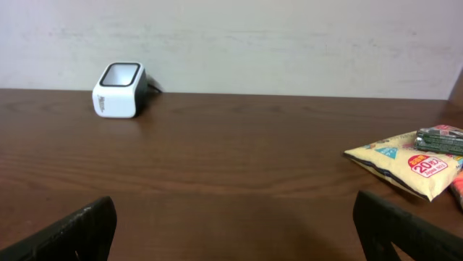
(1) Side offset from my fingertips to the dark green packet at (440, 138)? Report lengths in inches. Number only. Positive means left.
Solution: -11.4
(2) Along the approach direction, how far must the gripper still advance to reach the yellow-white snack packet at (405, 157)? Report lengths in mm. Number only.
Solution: 206
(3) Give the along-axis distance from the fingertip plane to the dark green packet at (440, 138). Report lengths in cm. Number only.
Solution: 21.7
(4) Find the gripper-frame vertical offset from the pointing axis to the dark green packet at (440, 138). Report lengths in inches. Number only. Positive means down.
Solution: 2.9
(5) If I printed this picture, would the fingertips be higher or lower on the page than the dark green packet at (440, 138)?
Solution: lower
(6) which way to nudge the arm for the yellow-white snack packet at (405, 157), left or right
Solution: right
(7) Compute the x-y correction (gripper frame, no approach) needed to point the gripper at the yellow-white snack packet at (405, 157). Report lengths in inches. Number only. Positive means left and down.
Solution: [-9.5, 3.8]
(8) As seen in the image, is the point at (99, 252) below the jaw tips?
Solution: yes
